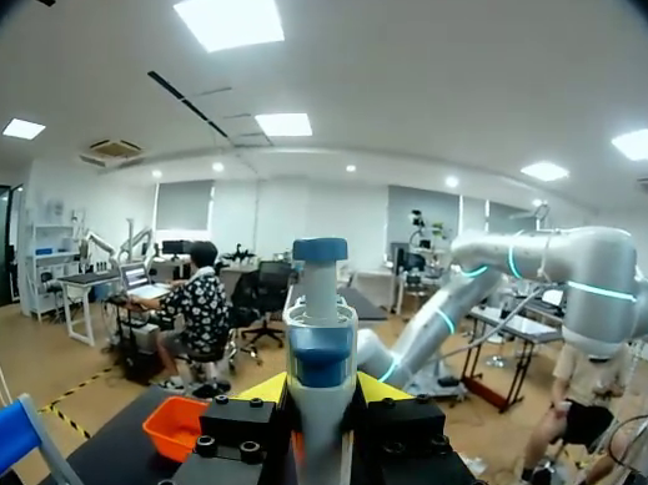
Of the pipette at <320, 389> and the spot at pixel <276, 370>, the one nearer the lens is the pipette at <320, 389>.
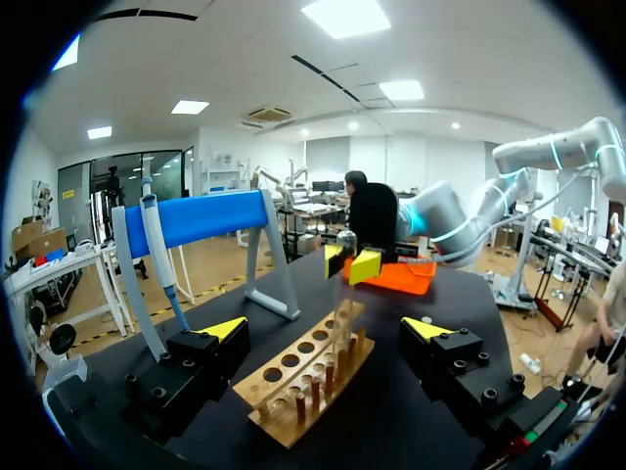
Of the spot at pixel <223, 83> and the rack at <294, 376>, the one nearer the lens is the rack at <294, 376>.
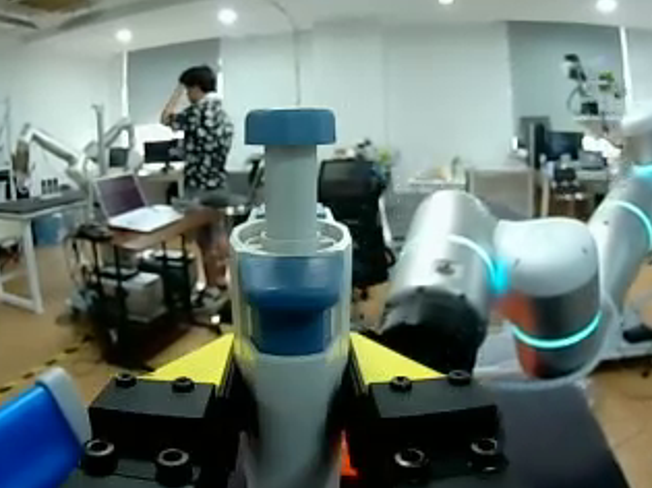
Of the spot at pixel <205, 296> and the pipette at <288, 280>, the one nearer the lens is the pipette at <288, 280>.
